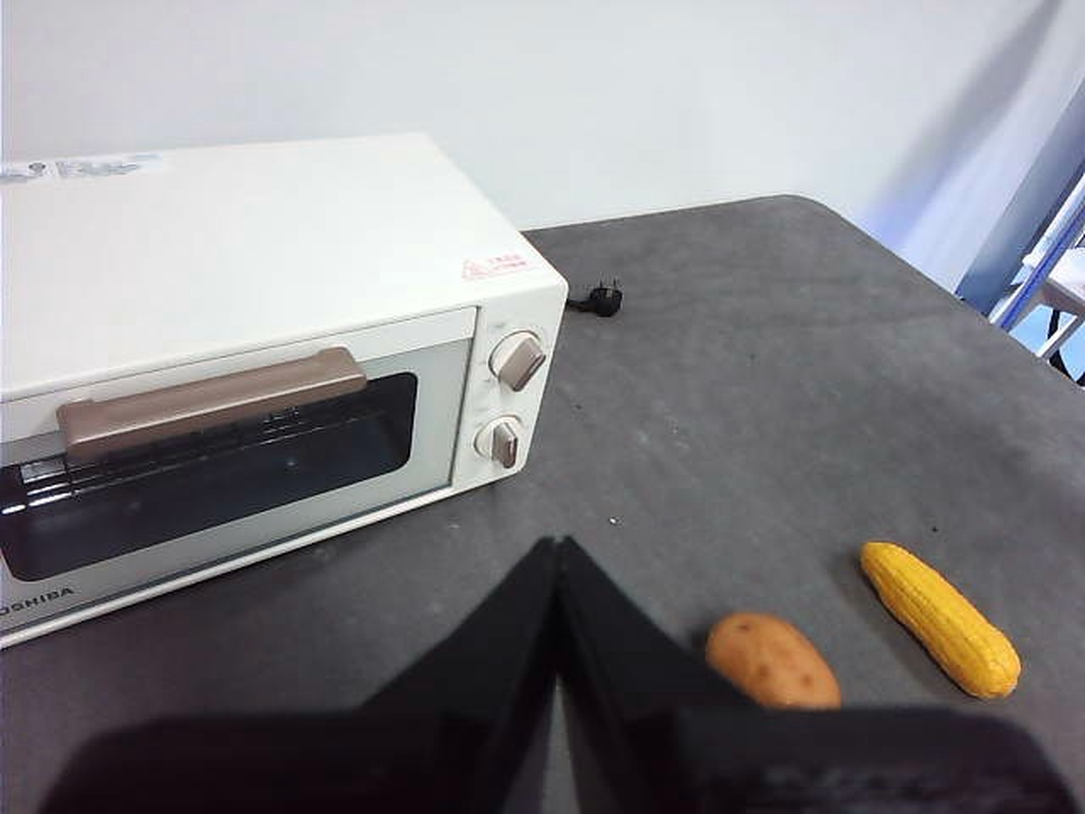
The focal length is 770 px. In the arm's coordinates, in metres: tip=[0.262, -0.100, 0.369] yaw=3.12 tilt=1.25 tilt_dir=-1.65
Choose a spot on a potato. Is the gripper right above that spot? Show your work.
Potato: at (758, 652)
Spot straight below the gripper: below the picture
Gap right in the picture ≈ 0.179 m
Gap up in the picture ≈ 0.202 m
Picture right, in the arm's axes = (cos(yaw), sin(yaw)) = (cos(3.12), sin(3.12)) = (-1.000, 0.022)
Picture up, in the arm's axes = (-sin(yaw), cos(yaw)) = (-0.022, -1.000)
Move = gap right × picture right + gap up × picture up = 0.179 × (-1.000, 0.022) + 0.202 × (-0.022, -1.000) = (-0.183, -0.198) m
New position = tip + move = (0.262, -0.100) + (-0.183, -0.198) = (0.079, -0.298) m
Length of the move = √((-0.183)² + (-0.198)²) = 0.270 m
Lined up (within 0.02 m)? 0.270 ≥ 0.02, so no
